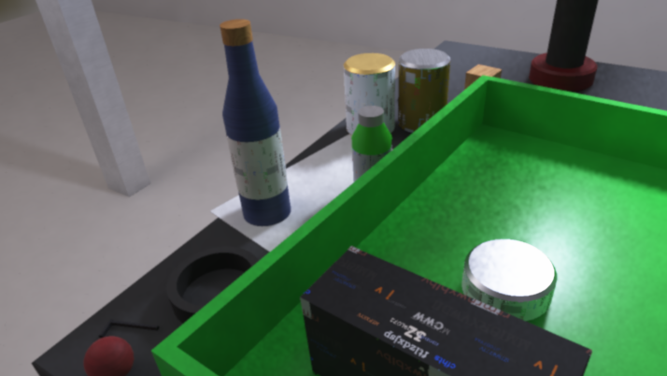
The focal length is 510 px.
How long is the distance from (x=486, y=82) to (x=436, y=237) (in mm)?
290

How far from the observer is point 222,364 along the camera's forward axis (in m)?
0.436

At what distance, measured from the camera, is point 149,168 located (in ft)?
7.300

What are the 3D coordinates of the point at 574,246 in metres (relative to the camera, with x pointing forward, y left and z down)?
(0.552, -0.260, 0.063)

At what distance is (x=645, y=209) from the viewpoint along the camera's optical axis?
0.597 meters

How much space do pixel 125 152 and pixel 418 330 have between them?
185.4 centimetres

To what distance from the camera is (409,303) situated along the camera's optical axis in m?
0.372

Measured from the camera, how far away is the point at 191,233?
183.6 centimetres

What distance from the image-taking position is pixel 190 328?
397 millimetres

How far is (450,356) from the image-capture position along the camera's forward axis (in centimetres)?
33.2

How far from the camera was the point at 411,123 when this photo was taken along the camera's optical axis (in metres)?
0.772

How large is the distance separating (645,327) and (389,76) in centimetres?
44.0

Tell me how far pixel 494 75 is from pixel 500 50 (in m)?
0.236

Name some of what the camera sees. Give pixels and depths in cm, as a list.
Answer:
- box [437, 355]: 33.3 cm
- can [510, 278]: 47.1 cm
- bottle [253, 132]: 54.7 cm

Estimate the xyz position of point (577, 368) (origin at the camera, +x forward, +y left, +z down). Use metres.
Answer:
(0.318, -0.154, 0.113)
